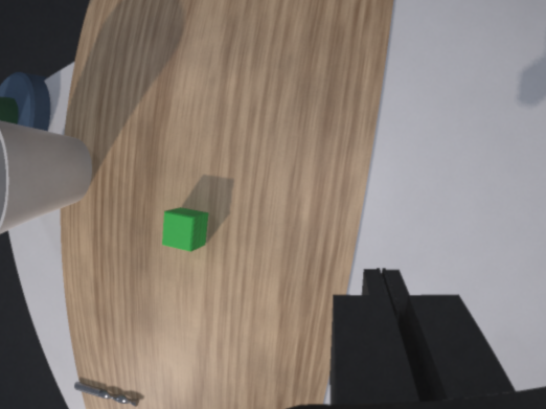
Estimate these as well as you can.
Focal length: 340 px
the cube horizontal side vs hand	Left
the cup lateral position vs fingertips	7.8 inches left
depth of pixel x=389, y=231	8.1 inches
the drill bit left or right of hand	Left
